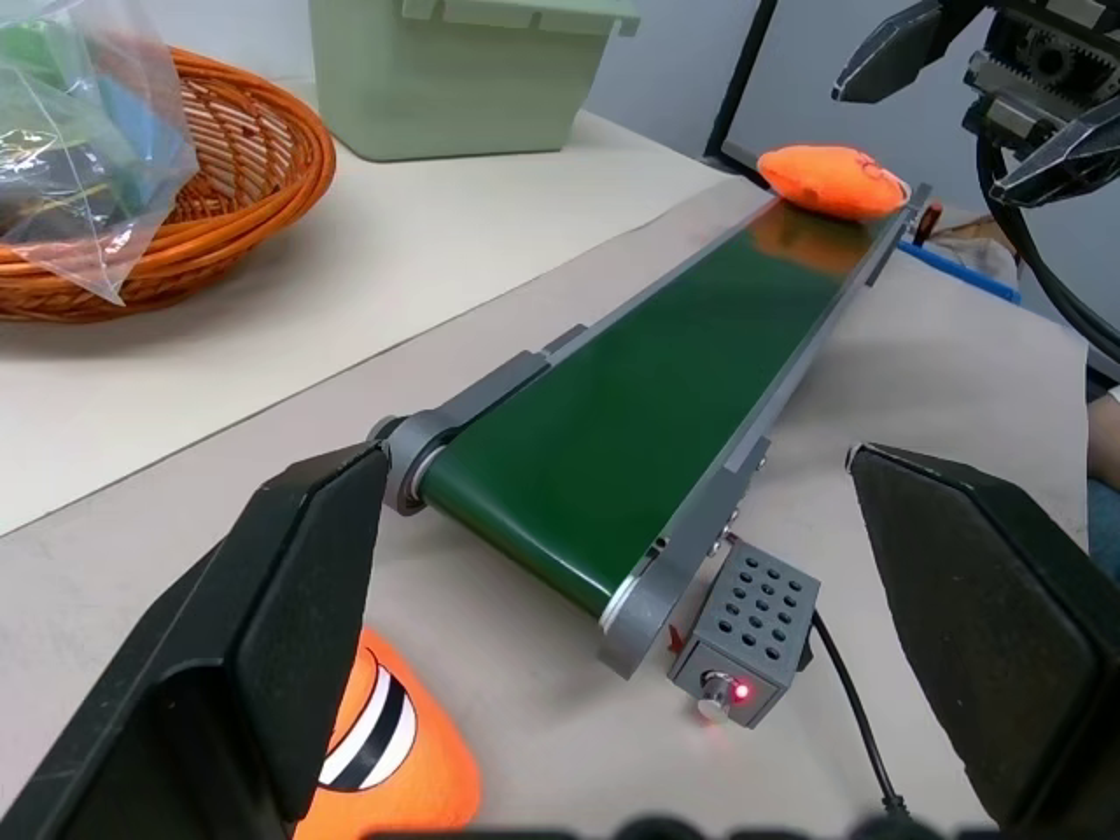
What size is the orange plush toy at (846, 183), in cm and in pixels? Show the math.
Real size ≈ 12.1 cm
Endpoints: (757, 165), (908, 196)
Size in the image = sqrt((908 - 757)^2 + (196 - 165)^2) = 154 px
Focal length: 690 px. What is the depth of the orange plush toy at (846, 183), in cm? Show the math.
Distance from the camera = focal length * real size / size in the image = 690 * 12.1 / 154 = 54.2 cm
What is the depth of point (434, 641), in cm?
25.0
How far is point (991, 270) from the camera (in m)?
0.821
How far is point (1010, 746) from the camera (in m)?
0.068
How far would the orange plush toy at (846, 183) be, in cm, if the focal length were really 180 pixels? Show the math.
Distance from the camera = focal length * real size / size in the image = 180 * 12.1 / 154 = 14.1 cm
